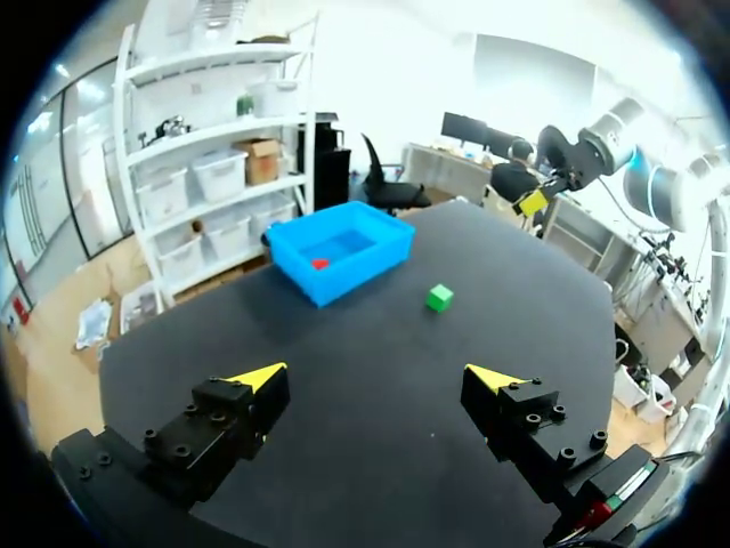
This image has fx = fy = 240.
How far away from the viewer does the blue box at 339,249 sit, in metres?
0.49 metres, roughly.
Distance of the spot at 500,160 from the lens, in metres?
Close to 2.26 metres.
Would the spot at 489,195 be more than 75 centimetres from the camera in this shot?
Yes.
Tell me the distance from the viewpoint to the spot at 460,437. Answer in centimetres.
Depth: 23 centimetres.
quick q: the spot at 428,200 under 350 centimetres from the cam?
Yes.
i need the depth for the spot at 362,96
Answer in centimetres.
Somewhere near 184 centimetres.
